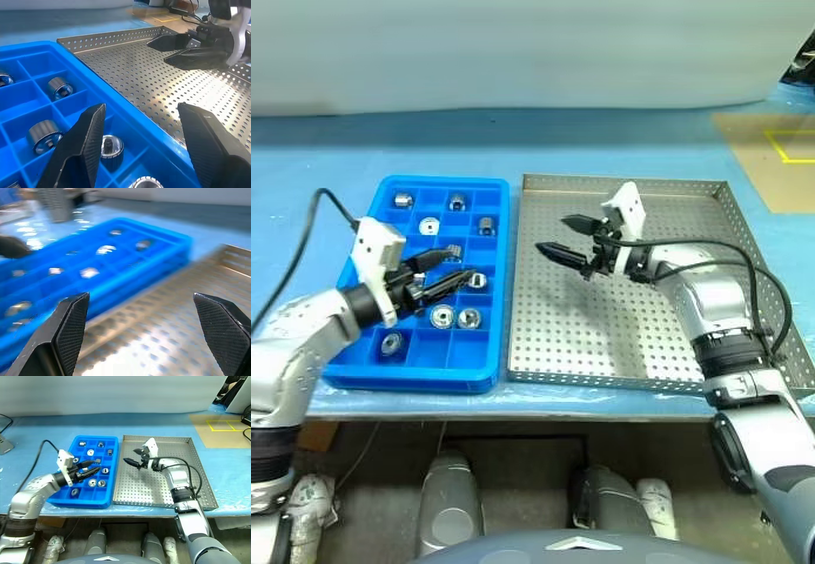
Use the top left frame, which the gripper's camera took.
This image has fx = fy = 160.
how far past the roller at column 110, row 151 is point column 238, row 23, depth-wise Approximately 1.4 inches
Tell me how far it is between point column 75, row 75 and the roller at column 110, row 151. Approximately 4.6 inches
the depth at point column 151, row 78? Approximately 13.3 inches
